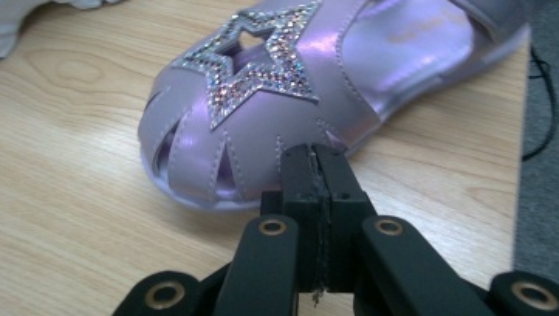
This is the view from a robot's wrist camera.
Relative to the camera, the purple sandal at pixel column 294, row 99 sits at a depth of 113 millimetres.
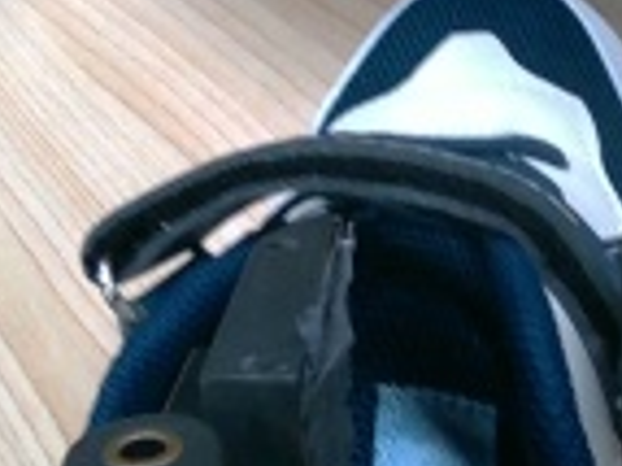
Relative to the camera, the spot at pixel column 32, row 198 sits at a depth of 274 millimetres.
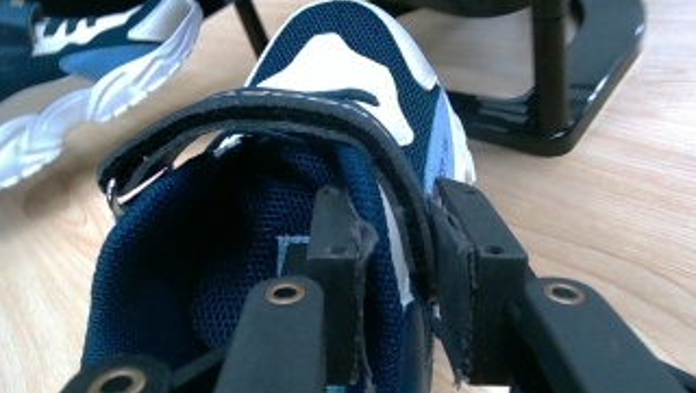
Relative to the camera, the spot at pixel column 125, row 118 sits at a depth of 463 millimetres.
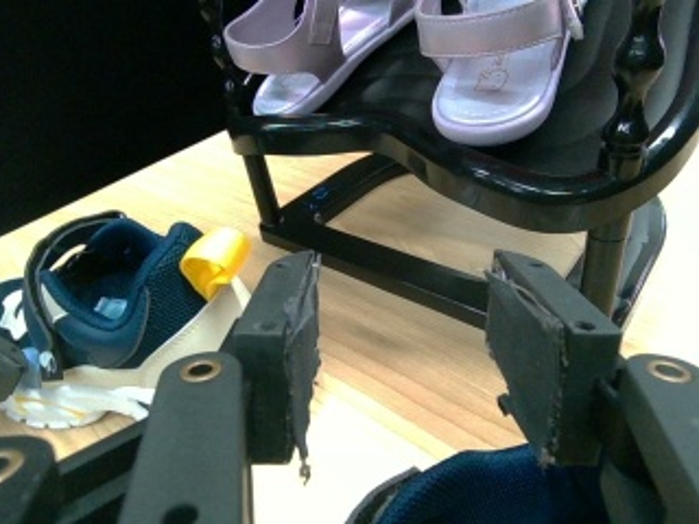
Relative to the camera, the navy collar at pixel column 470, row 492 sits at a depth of 118 millimetres.
